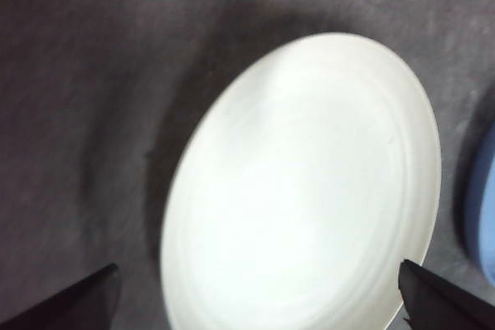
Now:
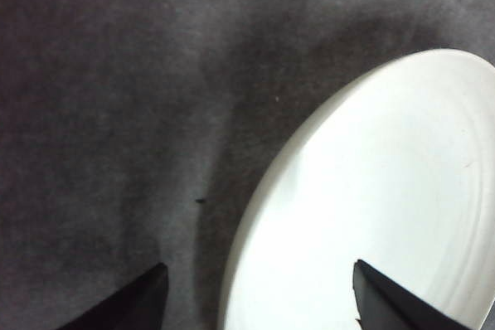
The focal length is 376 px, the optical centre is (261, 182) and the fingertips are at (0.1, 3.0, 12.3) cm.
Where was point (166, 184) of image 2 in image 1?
[118, 138]
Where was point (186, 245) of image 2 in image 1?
[137, 192]
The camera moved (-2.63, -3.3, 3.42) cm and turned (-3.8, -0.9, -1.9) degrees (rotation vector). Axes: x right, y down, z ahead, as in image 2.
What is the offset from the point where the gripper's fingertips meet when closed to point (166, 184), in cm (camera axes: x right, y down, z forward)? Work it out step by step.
Same point in image 1: (118, 138)
Lens distortion: small
Without the rotation = (118, 138) rotated by (3.8, 0.9, 1.9) degrees = (125, 108)
Disparity in y = 108 - 184 = -76 px
Pixels from centre = 108 - 182 = -74 px
Depth = (focal length × move down - pixels from centre × move ahead) / disparity = (376 × (-3.3) - (-74) × 3.42) / (-76) = (-1240.8 - (-253.08)) / (-76) = -987.72 / (-76) = 13.0 cm
Right of the camera = (x - centre x) × depth / focal length = (166 - 261) × 13.0 / 376 = -3.3 cm
Down from the camera = (y - centre y) × depth / focal length = (184 - 182) × 13.0 / 376 = 0.1 cm
From the fingertips = (right, down, depth) - fingertips = (-3.3, 0.1, 13.0) - (0.1, 3.0, 12.3) = (-3.4, -2.9, 0.7) cm
If I closed now, would that point be between the fingertips? no
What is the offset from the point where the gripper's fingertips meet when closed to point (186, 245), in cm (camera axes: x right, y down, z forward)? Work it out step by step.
Same point in image 1: (137, 192)
Lens distortion: small
Without the rotation = (137, 192) rotated by (3.8, 0.9, 1.9) degrees = (144, 163)
Disparity in y = 163 - 245 = -82 px
Pixels from centre = 163 - 182 = -19 px
Depth = (focal length × move down - pixels from centre × move ahead) / disparity = (376 × (-3.3) - (-19) × 3.42) / (-82) = (-1240.8 - (-64.98)) / (-82) = -1175.82 / (-82) = 14.3 cm
Right of the camera = (x - centre x) × depth / focal length = (186 - 261) × 14.3 / 376 = -2.9 cm
Down from the camera = (y - centre y) × depth / focal length = (245 - 182) × 14.3 / 376 = 2.4 cm
From the fingertips = (right, down, depth) - fingertips = (-2.9, 2.4, 14.3) - (0.1, 3.0, 12.3) = (-3.0, -0.6, 2.0) cm
If I closed now, would that point be between the fingertips? no
